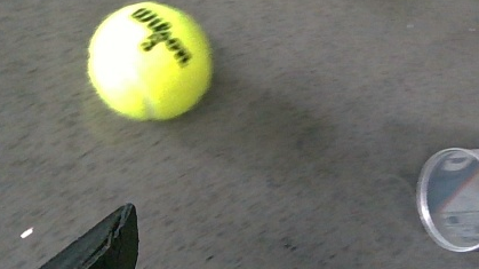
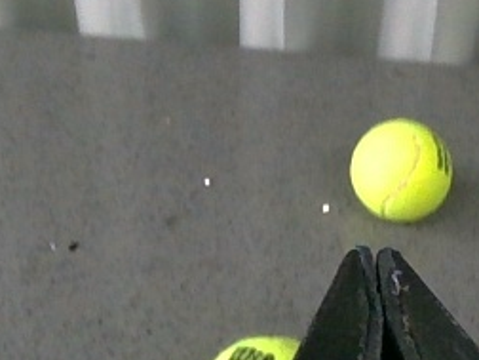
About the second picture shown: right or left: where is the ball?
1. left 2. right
2
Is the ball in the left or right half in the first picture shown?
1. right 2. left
2
